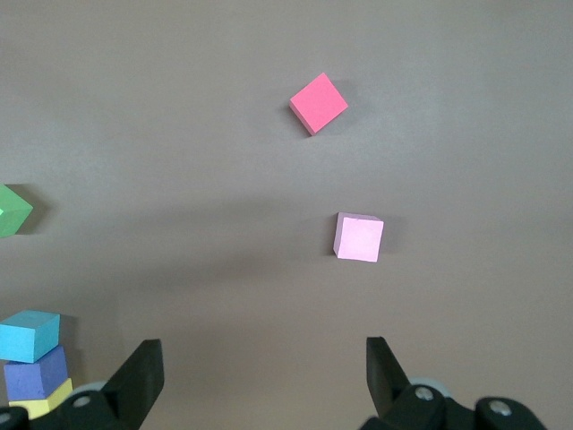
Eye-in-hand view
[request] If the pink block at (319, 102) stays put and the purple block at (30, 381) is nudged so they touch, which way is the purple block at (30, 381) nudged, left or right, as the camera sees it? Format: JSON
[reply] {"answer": "right"}
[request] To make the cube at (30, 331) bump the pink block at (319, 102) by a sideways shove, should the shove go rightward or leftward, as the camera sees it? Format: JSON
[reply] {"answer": "rightward"}
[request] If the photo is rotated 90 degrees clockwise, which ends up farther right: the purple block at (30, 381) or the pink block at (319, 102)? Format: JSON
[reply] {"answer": "the pink block"}
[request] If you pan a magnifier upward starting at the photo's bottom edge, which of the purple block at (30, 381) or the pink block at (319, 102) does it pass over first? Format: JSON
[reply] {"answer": "the purple block"}
